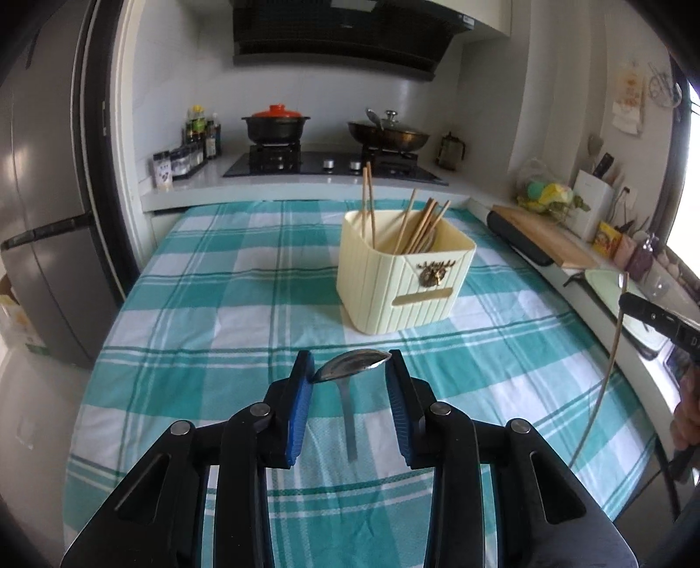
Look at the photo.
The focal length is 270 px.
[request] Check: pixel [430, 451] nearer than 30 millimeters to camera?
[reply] no
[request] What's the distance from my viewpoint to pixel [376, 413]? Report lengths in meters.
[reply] roughly 0.264 meters
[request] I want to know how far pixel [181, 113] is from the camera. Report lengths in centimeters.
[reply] roughly 74.9 centimeters
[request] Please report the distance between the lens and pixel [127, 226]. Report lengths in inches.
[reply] roughly 21.8 inches
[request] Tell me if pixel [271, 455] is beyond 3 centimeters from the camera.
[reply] yes
